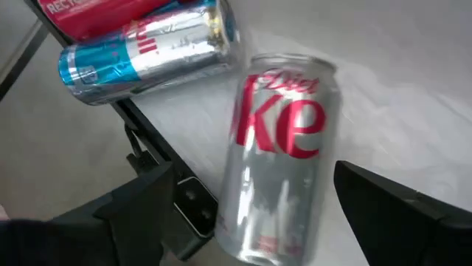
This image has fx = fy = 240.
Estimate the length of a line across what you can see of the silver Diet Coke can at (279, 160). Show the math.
True size ≈ 5.7 cm
Edges: (228, 151), (323, 168)
Size in the image = √((323 - 228)² + (168 - 151)²) = 97 px
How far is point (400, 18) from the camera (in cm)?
16.6
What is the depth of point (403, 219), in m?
0.071
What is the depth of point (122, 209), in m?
0.061
